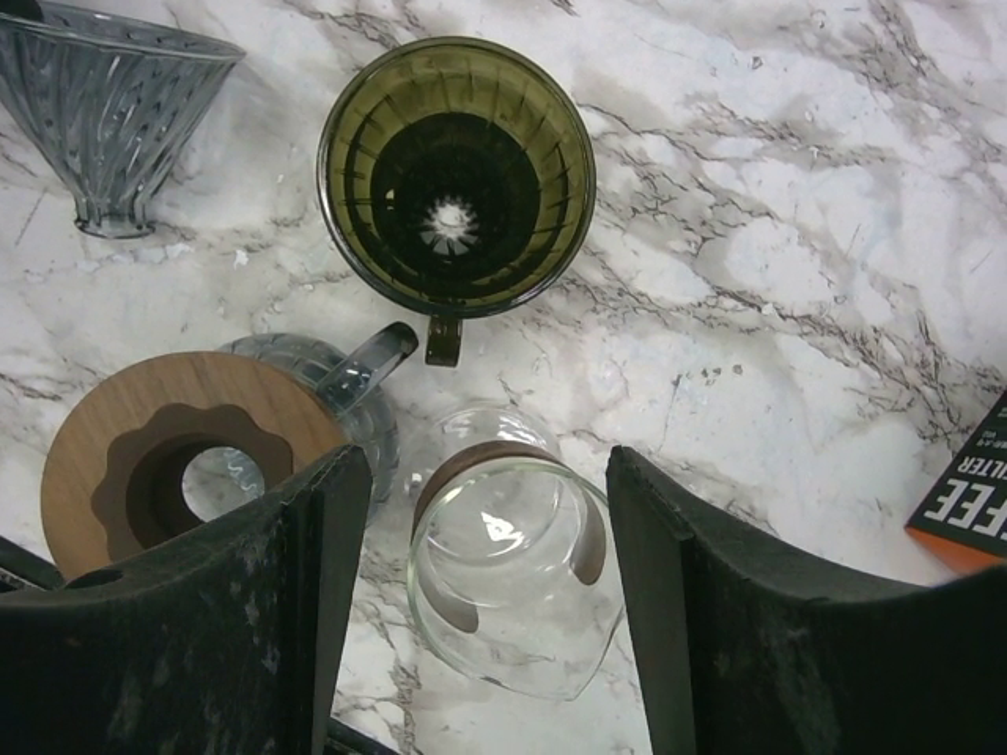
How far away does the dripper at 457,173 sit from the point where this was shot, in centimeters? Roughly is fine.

30 cm

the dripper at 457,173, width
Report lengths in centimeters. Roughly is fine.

11 cm

